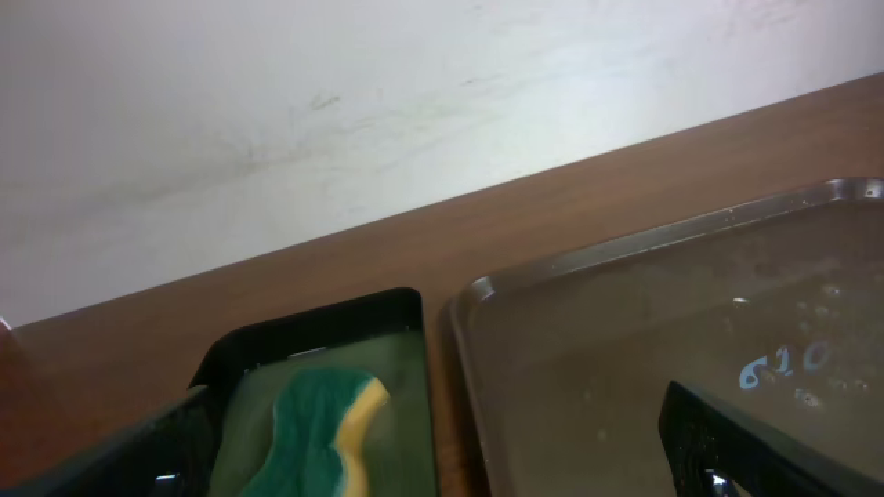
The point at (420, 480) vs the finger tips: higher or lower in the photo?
lower
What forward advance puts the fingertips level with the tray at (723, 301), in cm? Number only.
21.3
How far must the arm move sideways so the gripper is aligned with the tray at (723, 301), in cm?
right 21.0
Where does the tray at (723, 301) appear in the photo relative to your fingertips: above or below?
above
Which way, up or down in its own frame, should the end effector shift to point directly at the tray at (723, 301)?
down
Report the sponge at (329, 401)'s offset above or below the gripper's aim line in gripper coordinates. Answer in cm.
down 15.2
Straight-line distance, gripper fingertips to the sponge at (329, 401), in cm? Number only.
23.0
